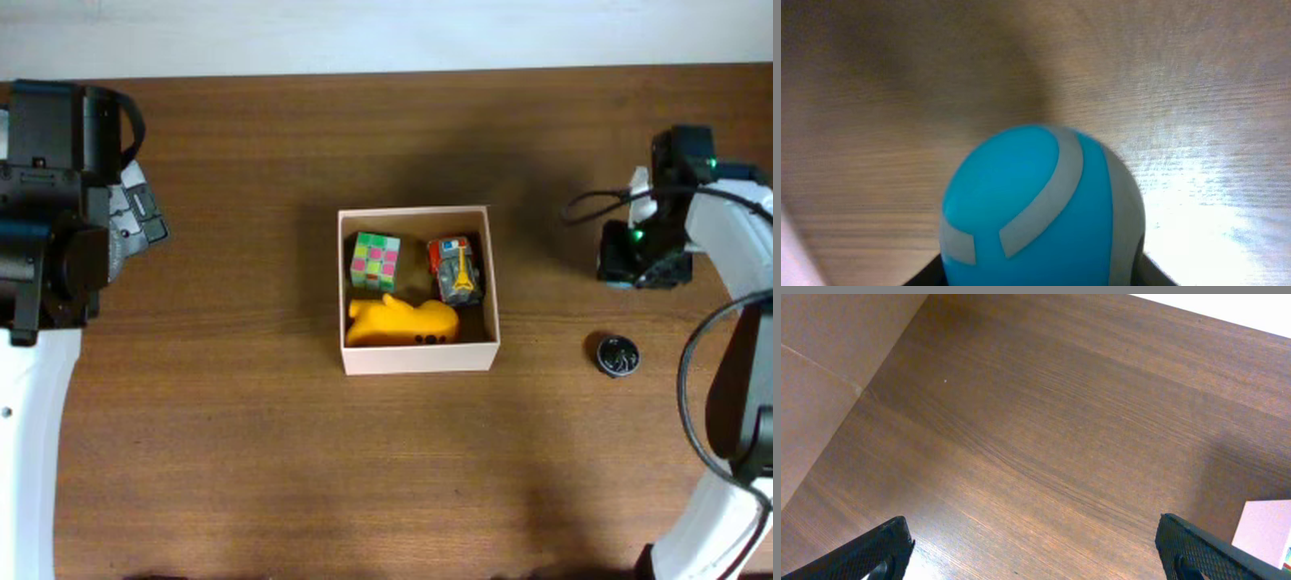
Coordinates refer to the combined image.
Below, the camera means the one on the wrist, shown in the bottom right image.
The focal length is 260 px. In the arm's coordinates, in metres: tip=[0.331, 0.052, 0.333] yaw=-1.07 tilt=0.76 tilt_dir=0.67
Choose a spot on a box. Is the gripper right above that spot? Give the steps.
Box: at (1265, 527)
Going straight down, the gripper lands at: (1069, 519)
Gap right in the image ≈ 0.243 m
Gap up in the image ≈ -0.008 m
Image right, in the arm's axes = (cos(yaw), sin(yaw)) = (cos(-1.07), sin(-1.07)) = (0.480, -0.877)
Image up, in the arm's axes = (-sin(yaw), cos(yaw)) = (0.877, 0.480)
Move = gap right × image right + gap up × image up = 0.243 × (0.480, -0.877) + (-0.008) × (0.877, 0.480) = (0.110, -0.217) m
Target = tip + move = (0.331, 0.052) + (0.110, -0.217) = (0.441, -0.165) m
Length of the move = √(0.110² + (-0.217)²) = 0.243 m
Lined up (within 0.02 m)? 0.243 ≥ 0.02, so no
